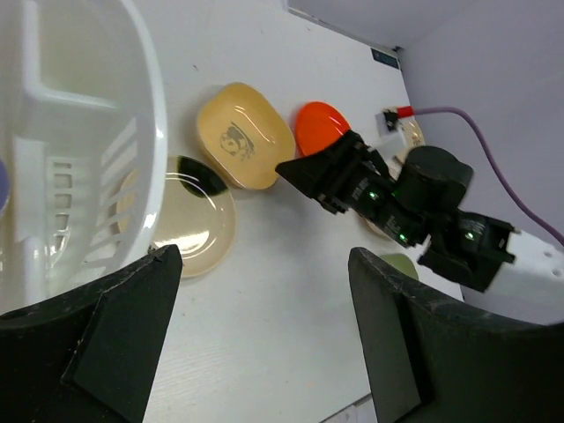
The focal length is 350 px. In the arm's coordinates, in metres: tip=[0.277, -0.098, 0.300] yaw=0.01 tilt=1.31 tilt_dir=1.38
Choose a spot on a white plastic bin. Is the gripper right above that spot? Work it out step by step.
White plastic bin: at (83, 119)
Where the gripper would land: (110, 306)
Error right in the picture ≈ -0.067 m
Error up in the picture ≈ 0.153 m
Picture right, in the arm's axes = (cos(yaw), sin(yaw)) = (cos(0.01), sin(0.01)) = (1.000, 0.010)
Picture up, in the arm's axes = (-sin(yaw), cos(yaw)) = (-0.010, 1.000)
Move = error right × picture right + error up × picture up = -0.067 × (1.000, 0.010) + 0.153 × (-0.010, 1.000) = (-0.069, 0.152) m
New position = tip + move = (0.277, -0.098) + (-0.069, 0.152) = (0.208, 0.054) m
Length of the move = √((-0.069)² + 0.152²) = 0.167 m
Lined up (within 0.02 m)? 0.167 ≥ 0.02, so no
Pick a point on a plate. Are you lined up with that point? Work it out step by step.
Plate: at (196, 216)
Where the gripper would land: (110, 306)
Error right in the picture ≈ 0.084 m
Error up in the picture ≈ 0.118 m
Picture right, in the arm's axes = (cos(yaw), sin(yaw)) = (cos(0.01), sin(0.01)) = (1.000, 0.010)
Picture up, in the arm's axes = (-sin(yaw), cos(yaw)) = (-0.010, 1.000)
Move = error right × picture right + error up × picture up = 0.084 × (1.000, 0.010) + 0.118 × (-0.010, 1.000) = (0.083, 0.119) m
New position = tip + move = (0.277, -0.098) + (0.083, 0.119) = (0.360, 0.021) m
Length of the move = √(0.083² + 0.119²) = 0.145 m
Lined up (within 0.02 m)? 0.145 ≥ 0.02, so no
